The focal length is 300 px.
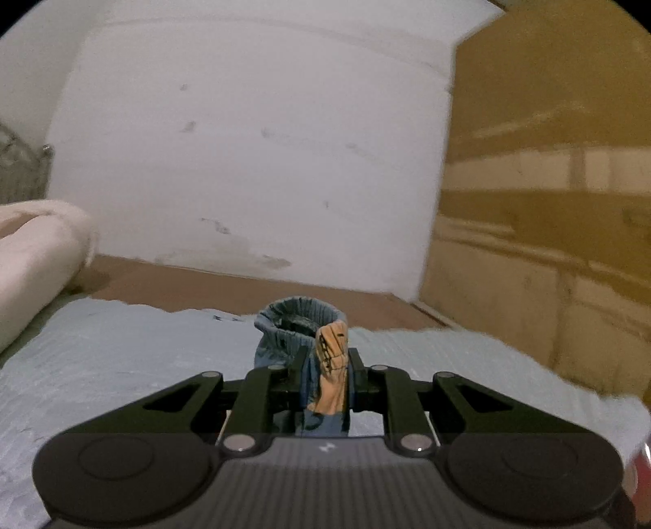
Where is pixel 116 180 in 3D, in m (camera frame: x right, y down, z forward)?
(-1.157, -0.564, 1.271)

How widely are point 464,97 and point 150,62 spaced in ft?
6.05

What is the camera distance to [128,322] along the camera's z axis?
562 mm

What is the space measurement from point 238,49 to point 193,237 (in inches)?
43.37

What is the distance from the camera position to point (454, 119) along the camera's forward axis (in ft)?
4.92

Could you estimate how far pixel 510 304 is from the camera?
103.8 centimetres

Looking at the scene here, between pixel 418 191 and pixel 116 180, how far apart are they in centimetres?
171.1

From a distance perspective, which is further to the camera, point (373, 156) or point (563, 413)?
point (373, 156)

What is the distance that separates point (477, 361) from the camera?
0.68 meters

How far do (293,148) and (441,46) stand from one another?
4.220 ft

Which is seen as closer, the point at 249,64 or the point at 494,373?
the point at 494,373

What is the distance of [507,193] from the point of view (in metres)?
1.09

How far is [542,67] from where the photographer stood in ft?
2.60

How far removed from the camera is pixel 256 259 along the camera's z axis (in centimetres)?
153.4

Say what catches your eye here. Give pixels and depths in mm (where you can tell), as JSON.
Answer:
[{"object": "pants", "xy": [303, 326]}, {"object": "white wall", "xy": [252, 155], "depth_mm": 1415}, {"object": "rolled cream blanket", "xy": [37, 261]}, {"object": "yellow-brown cabinet", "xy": [549, 204], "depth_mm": 866}]

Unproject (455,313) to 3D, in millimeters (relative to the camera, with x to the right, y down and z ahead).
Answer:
(615, 141, 1384)

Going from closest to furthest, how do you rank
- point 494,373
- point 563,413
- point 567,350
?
point 563,413, point 494,373, point 567,350

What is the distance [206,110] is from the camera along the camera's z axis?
1304 millimetres
